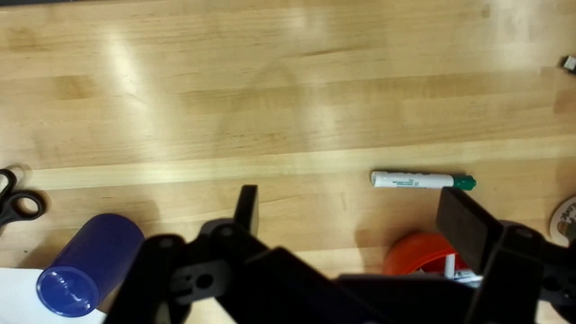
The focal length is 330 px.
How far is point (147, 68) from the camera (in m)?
0.359
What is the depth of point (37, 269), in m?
0.436
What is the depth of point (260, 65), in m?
0.357
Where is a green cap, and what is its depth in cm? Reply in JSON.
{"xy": [469, 182], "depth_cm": 38.8}
